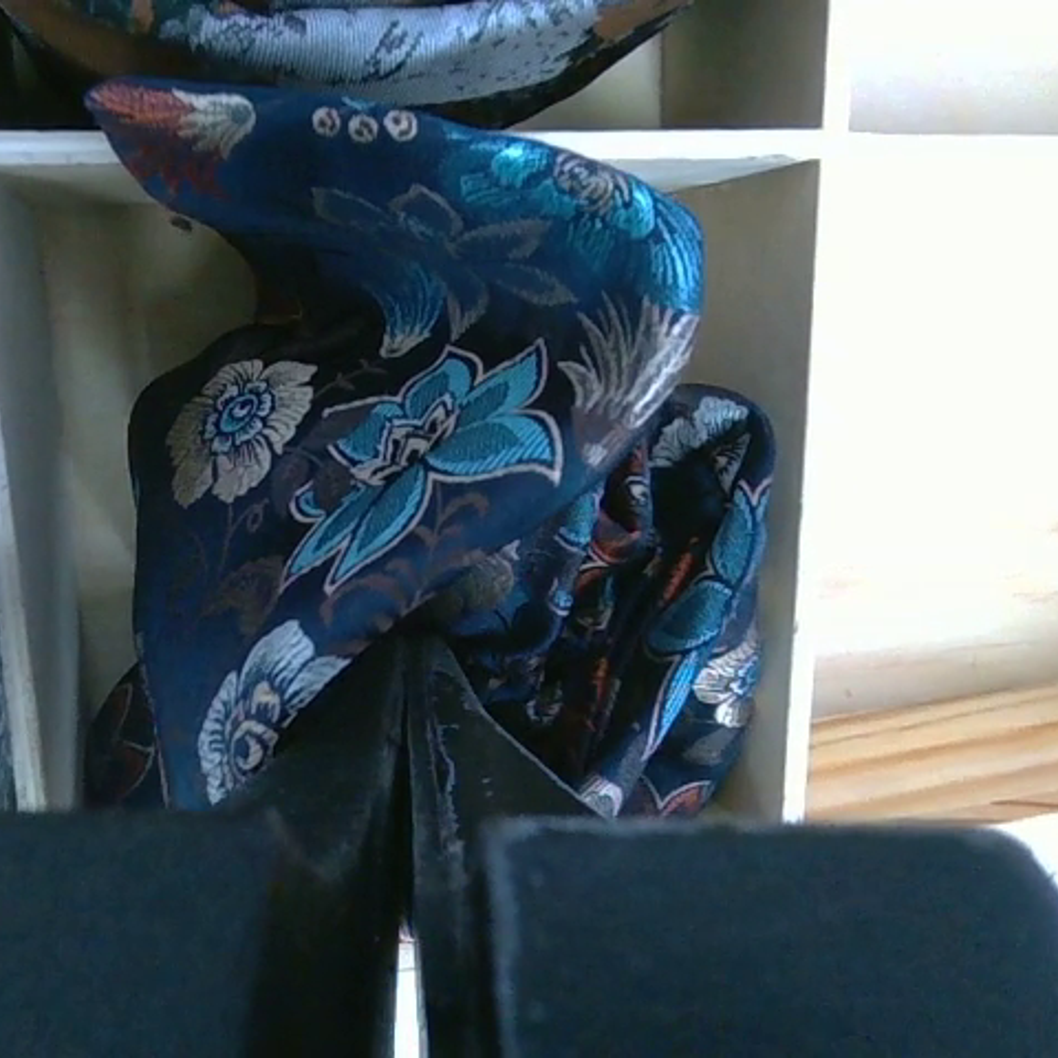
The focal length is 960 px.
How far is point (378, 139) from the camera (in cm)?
8.7
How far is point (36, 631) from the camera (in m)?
0.122
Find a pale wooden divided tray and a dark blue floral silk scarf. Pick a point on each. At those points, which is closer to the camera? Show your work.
Pale wooden divided tray: at (1021, 325), depth ≈ 19.6 cm
Dark blue floral silk scarf: at (430, 457), depth ≈ 9.9 cm
Compare the depths: 9.9 < 19.6
Closer to the camera: dark blue floral silk scarf
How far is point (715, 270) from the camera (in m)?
0.152
